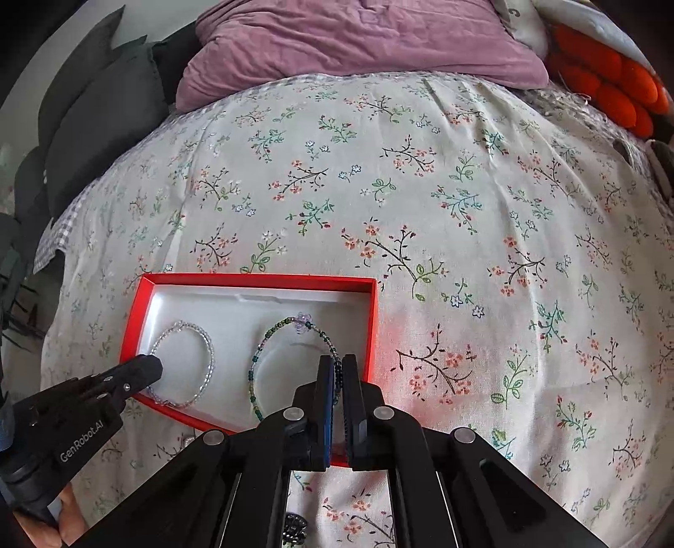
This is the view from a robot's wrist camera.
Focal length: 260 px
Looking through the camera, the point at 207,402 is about 13.8 centimetres away.
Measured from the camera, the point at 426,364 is 16.1 centimetres away.
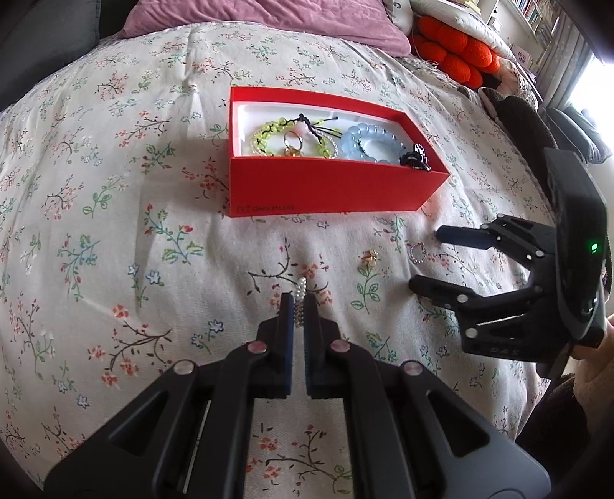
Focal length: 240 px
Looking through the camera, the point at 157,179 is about 15.8 centimetres away.
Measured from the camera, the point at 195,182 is 16.6 centimetres away.
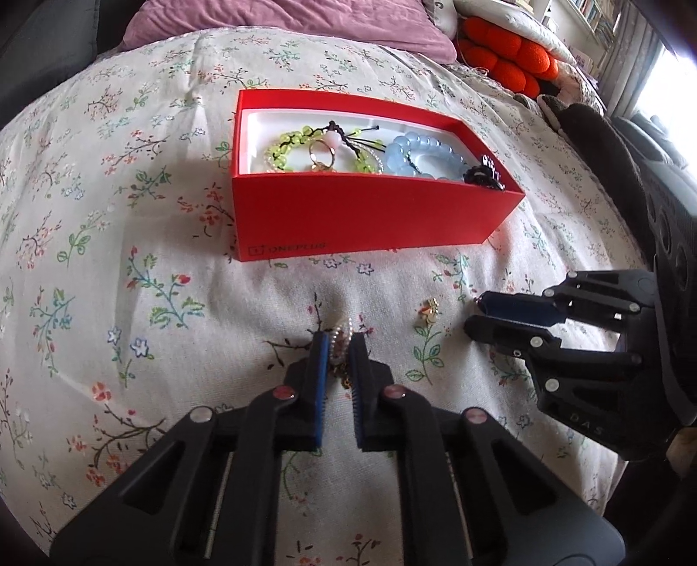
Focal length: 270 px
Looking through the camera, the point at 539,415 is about 11.7 centimetres away.
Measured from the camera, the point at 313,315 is 12.6 centimetres away.
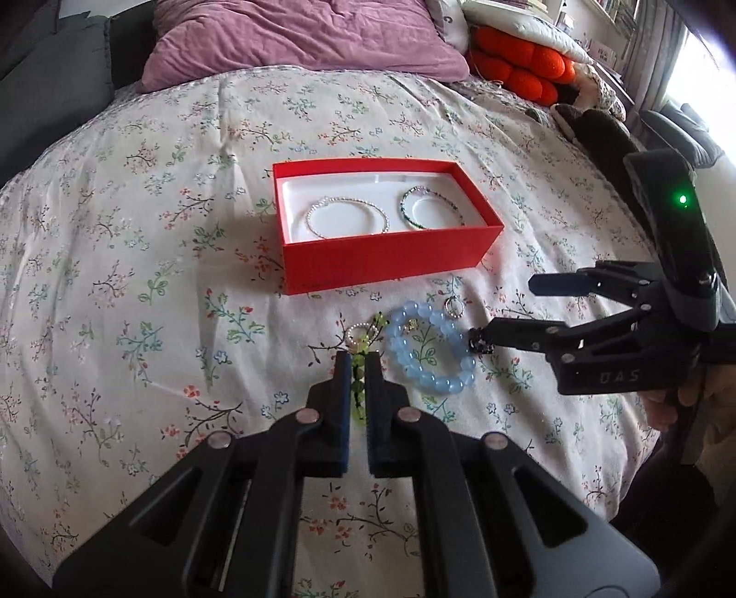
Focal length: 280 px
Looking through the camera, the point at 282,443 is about 6.7 centimetres away.
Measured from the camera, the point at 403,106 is 38.4 centimetres away.
